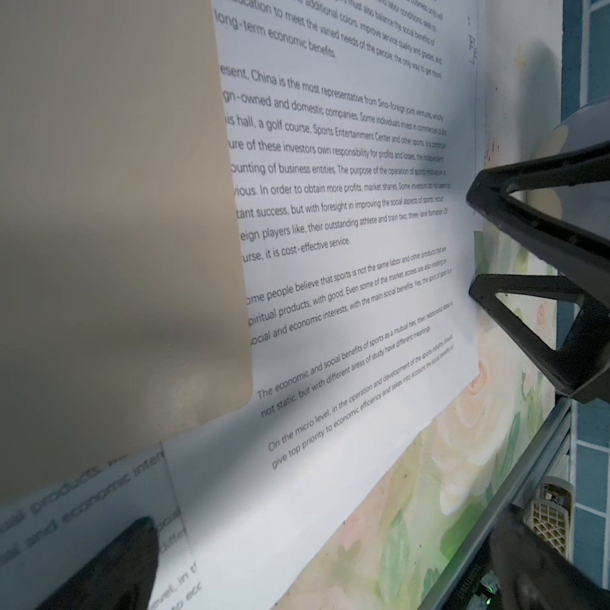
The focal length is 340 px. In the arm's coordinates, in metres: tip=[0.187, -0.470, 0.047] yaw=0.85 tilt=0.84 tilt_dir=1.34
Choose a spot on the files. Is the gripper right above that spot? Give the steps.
Files: at (349, 263)
Going straight down, the gripper lands at: (252, 482)
Offset right in the image ≈ 0.048 m
Offset up in the image ≈ 0.071 m
Image right, in the arm's axes = (cos(yaw), sin(yaw)) = (cos(0.85), sin(0.85)) = (0.660, 0.751)
Image up, in the arm's axes = (-sin(yaw), cos(yaw)) = (-0.751, 0.660)
Move = offset right * image right + offset up * image up = 0.048 * (0.660, 0.751) + 0.071 * (-0.751, 0.660) = (-0.022, 0.083) m
Target = tip + move = (0.187, -0.470) + (-0.022, 0.083) = (0.165, -0.387) m
Length of the move = sqrt((-0.022)^2 + 0.083^2) = 0.086 m
Lined up (within 0.02 m)? 0.086 >= 0.02, so no
